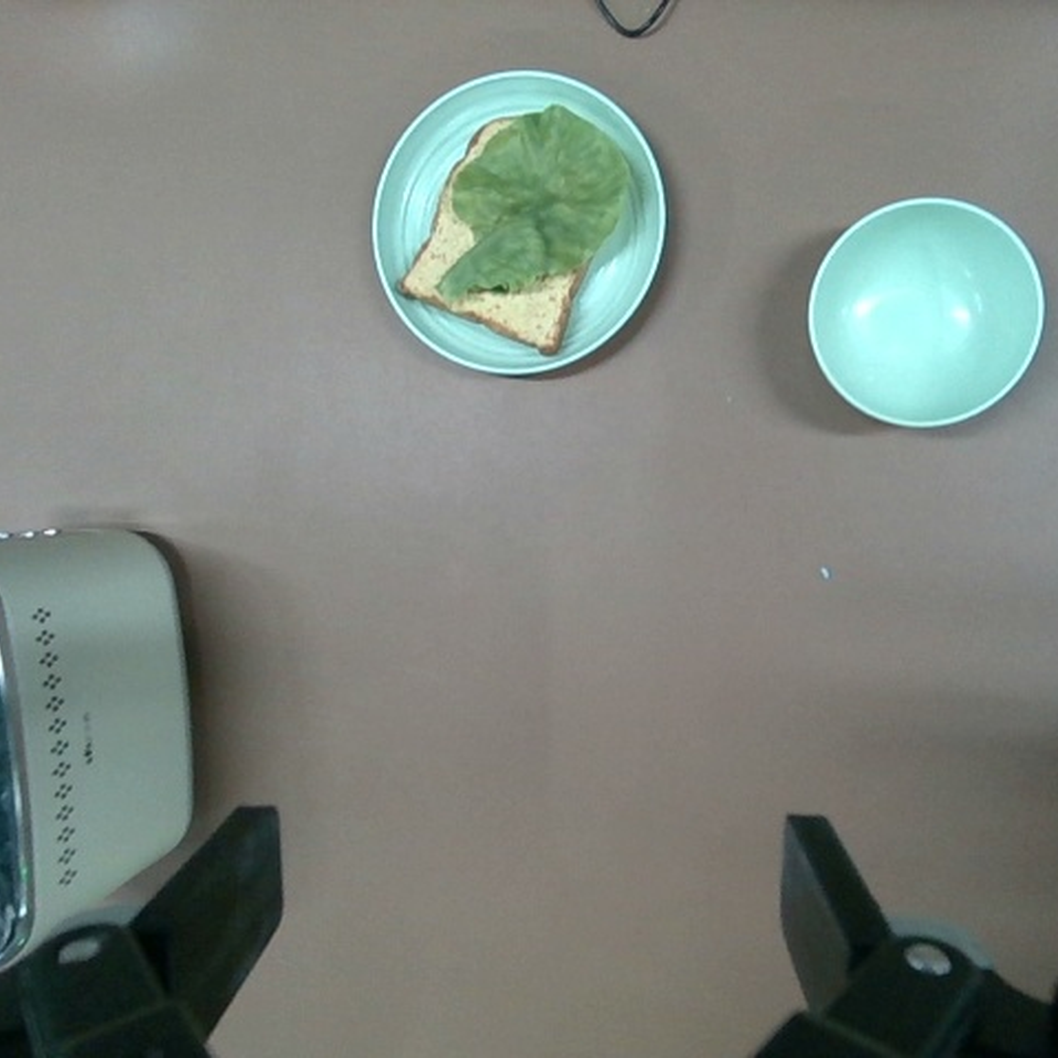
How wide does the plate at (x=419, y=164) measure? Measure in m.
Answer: 0.198 meters
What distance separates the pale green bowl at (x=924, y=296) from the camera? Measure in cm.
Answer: 54.2 centimeters
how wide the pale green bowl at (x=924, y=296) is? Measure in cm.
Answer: 13.4 centimeters
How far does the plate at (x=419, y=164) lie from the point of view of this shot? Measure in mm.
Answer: 583 millimeters
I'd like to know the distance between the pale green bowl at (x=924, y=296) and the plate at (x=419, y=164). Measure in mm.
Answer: 348 millimeters
